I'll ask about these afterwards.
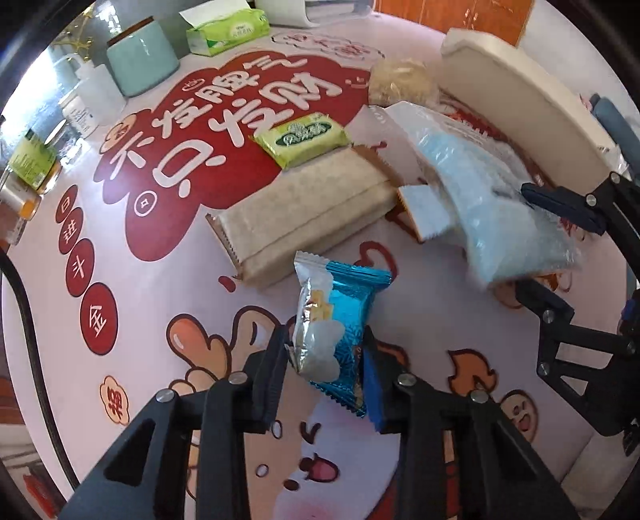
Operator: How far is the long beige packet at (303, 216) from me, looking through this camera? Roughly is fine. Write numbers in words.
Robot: Fourteen centimetres.
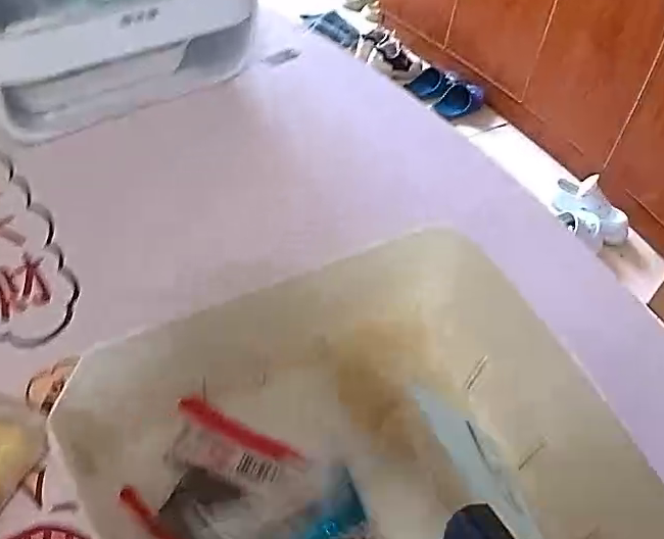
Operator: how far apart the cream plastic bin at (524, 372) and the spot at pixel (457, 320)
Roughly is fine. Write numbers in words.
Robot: Six centimetres.
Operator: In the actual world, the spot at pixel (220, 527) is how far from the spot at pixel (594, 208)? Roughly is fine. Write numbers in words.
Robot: One hundred sixty-two centimetres.
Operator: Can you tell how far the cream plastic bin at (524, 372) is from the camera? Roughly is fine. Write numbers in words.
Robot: Thirty-three centimetres.
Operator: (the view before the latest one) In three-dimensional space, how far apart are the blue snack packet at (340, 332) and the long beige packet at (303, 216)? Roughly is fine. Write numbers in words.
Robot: Seven centimetres.
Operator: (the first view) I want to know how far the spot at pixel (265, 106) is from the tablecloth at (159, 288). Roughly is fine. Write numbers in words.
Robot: Nineteen centimetres.
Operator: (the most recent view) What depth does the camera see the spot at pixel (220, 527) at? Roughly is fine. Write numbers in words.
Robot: Twenty-eight centimetres.
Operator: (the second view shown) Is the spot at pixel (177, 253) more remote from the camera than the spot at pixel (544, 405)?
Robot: Yes.
